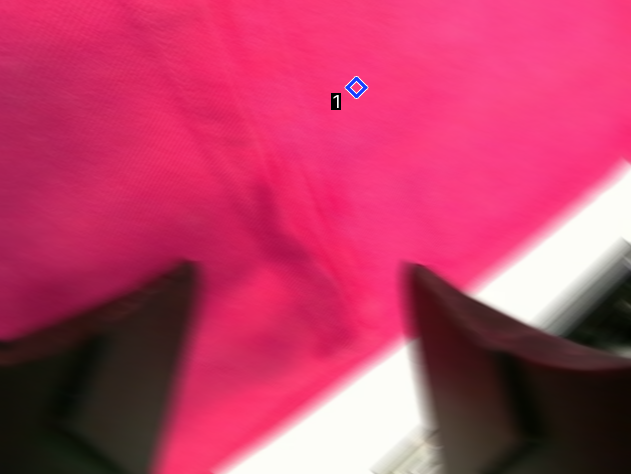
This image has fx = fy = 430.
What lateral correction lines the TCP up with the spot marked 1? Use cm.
2.1 cm right.
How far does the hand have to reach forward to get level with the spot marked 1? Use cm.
Approx. 7.1 cm.
